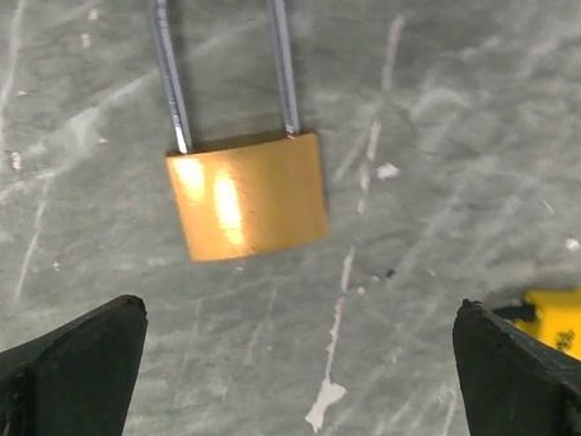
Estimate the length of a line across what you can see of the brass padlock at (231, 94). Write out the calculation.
Real size ~ 4.6 cm
Endpoints: (169, 105), (292, 84)
Size in the image = sqrt((292 - 169)**2 + (105 - 84)**2) = 125 px
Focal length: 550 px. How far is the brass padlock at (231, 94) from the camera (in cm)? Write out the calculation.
Depth = focal length * real size / size in the image = 550 * 4.6 / 125 = 20.2 cm
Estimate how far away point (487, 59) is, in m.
0.222
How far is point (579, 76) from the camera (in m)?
0.234
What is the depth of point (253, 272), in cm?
24.6
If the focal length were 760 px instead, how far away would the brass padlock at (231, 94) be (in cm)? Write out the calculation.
Depth = focal length * real size / size in the image = 760 * 4.6 / 125 = 28.0 cm
